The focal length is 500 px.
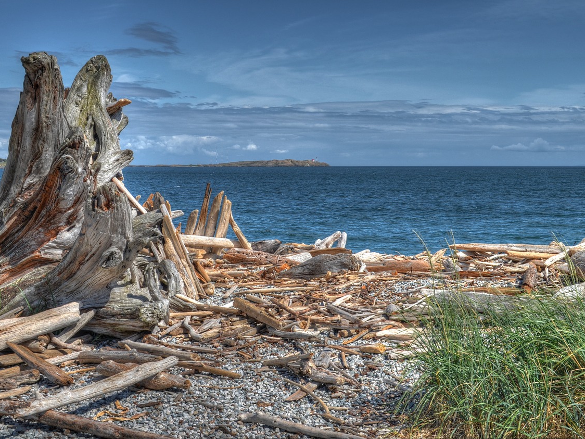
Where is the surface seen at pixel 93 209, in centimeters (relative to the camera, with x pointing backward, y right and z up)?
(-655, -259, 13)

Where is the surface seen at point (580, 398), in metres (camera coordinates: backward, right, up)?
(-4.00, 2.28, -1.42)

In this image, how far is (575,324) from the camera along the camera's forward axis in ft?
14.0

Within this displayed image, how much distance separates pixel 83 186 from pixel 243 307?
10.4ft

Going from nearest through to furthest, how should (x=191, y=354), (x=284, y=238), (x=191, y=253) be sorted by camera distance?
(x=191, y=354)
(x=191, y=253)
(x=284, y=238)

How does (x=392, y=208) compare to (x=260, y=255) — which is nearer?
(x=260, y=255)

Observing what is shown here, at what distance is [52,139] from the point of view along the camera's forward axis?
25.7 feet

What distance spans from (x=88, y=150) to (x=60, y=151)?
388 mm

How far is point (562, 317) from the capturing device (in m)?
4.56

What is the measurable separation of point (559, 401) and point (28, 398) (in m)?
4.88

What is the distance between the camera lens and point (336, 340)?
20.4 ft

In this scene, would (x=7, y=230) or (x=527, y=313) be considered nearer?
(x=527, y=313)

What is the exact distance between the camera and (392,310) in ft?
22.4

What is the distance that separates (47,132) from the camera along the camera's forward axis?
7832 millimetres

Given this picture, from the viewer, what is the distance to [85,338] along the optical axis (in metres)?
6.63

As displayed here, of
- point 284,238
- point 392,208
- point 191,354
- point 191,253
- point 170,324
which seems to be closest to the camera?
point 191,354

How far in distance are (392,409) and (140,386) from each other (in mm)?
2529

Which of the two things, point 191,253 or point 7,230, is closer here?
point 7,230

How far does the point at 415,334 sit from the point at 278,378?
1551mm

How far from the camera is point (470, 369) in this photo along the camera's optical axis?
13.6ft

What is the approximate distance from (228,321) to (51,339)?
2246 millimetres

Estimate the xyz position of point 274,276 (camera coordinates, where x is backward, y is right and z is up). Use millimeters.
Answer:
(-9358, -344, -1055)

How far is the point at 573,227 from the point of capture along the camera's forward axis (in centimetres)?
3300
